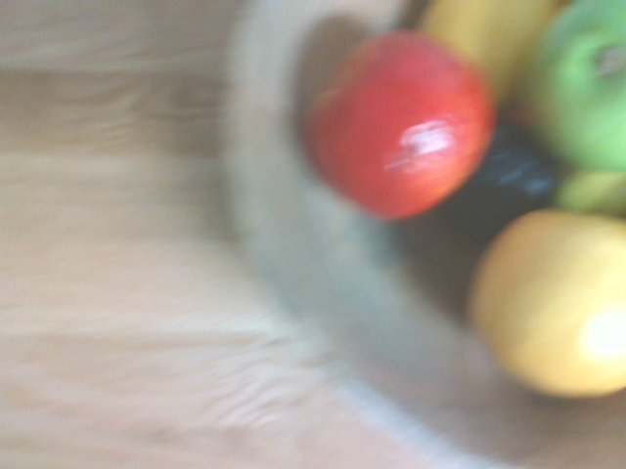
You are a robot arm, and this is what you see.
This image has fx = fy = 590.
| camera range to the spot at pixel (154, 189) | 330mm |
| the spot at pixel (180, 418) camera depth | 334mm |
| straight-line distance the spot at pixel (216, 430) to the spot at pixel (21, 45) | 238mm |
